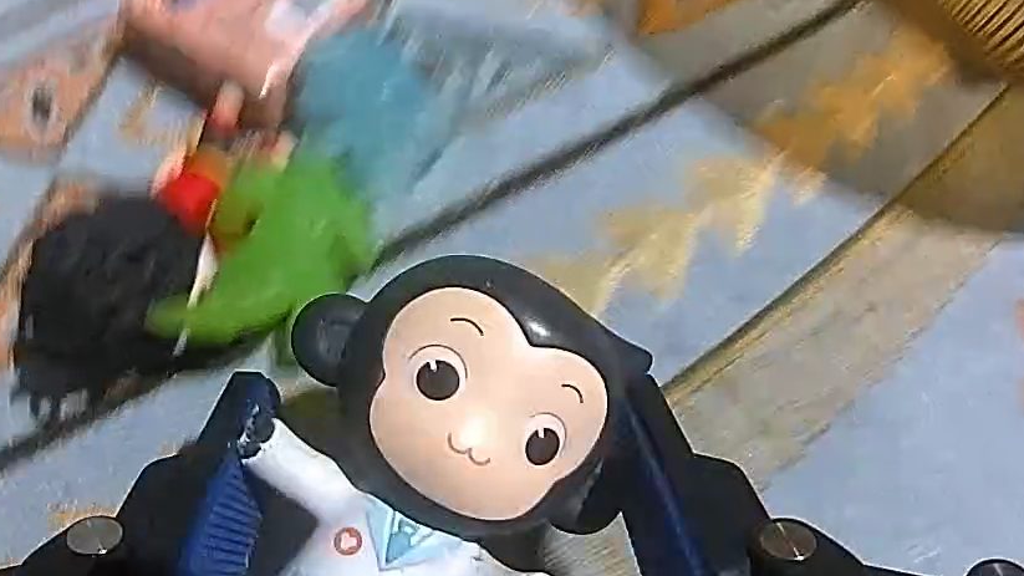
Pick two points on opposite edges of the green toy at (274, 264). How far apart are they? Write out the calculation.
Actual size ≈ 4.0 cm
Edges: (226, 343), (335, 166)
Size in the image = √((335 - 226)² + (343 - 166)²) = 208 px
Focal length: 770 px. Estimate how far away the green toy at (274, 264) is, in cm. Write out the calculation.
Distance = focal length × actual size / size in the image = 770 × 4.0 / 208 = 14.8 cm
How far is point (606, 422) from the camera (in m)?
0.096
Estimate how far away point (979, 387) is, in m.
0.147
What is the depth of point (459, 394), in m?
0.095
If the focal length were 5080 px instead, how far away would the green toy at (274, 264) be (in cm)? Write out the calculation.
Distance = focal length × actual size / size in the image = 5080 × 4.0 / 208 = 97.7 cm
